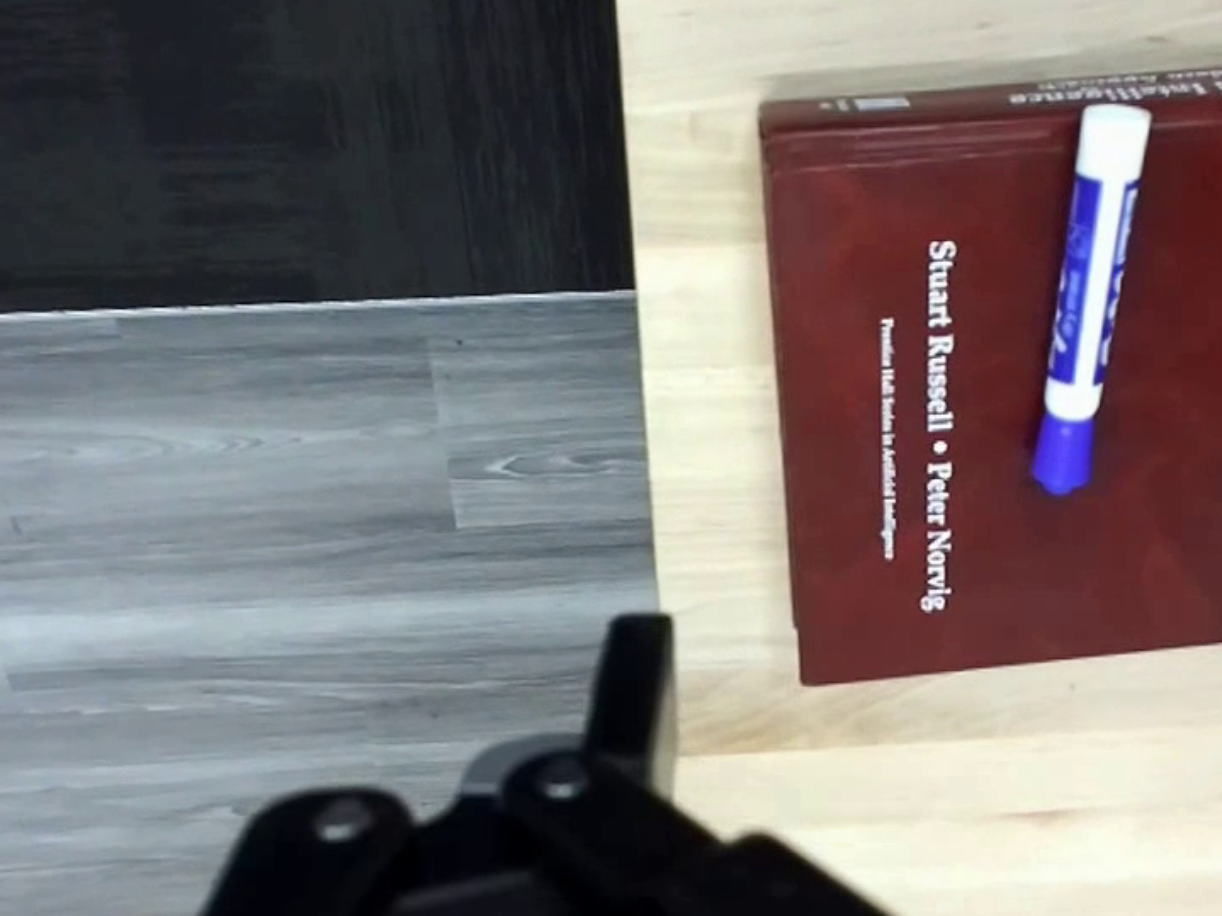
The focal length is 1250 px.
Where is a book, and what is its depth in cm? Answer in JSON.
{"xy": [1216, 376], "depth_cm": 40.5}
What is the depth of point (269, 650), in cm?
148.1
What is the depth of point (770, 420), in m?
0.441
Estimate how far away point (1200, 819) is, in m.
0.549
